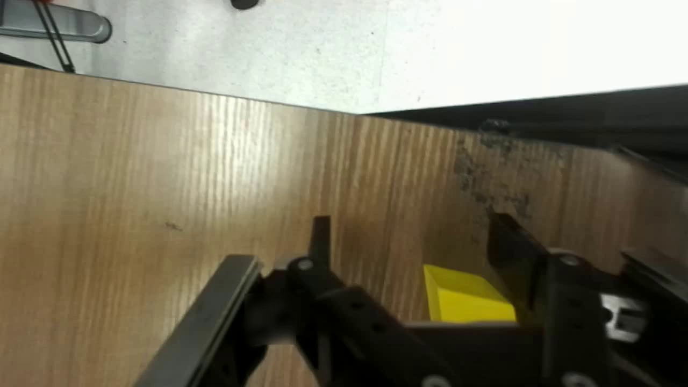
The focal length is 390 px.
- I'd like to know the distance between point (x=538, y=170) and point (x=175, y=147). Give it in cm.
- 18.2 centimeters
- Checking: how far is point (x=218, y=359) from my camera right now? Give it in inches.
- 3.3 inches
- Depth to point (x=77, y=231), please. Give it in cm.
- 20.9 centimeters
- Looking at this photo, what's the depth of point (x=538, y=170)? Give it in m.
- 0.192 meters
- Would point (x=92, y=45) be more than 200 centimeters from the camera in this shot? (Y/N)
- N
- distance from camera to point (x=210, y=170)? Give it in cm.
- 20.3 centimeters
